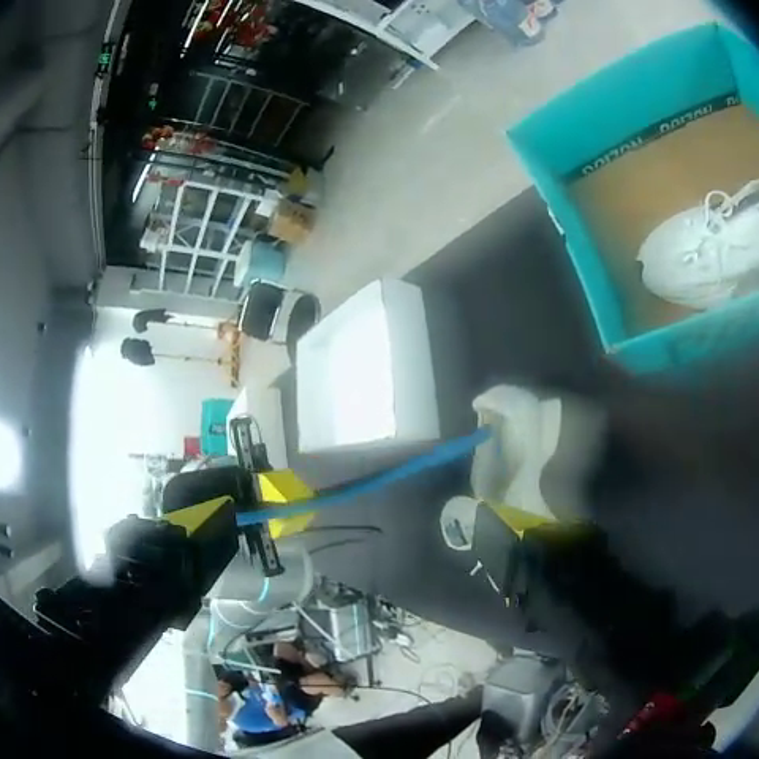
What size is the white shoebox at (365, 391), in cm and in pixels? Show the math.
Physical span ~ 29.9 cm
Endpoints: (360, 291), (369, 449)
Apparent span = sqrt((369 - 360)**2 + (449 - 291)**2) = 158 px
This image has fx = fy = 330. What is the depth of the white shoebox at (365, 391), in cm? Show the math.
Distance = focal length * physical span / apparent span = 330 * 29.9 / 158 = 62.4 cm
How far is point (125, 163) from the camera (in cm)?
284.4
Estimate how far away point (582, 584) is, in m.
0.051
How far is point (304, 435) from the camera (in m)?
0.801
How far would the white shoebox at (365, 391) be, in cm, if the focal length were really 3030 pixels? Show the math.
Distance = focal length * physical span / apparent span = 3030 * 29.9 / 158 = 573.4 cm
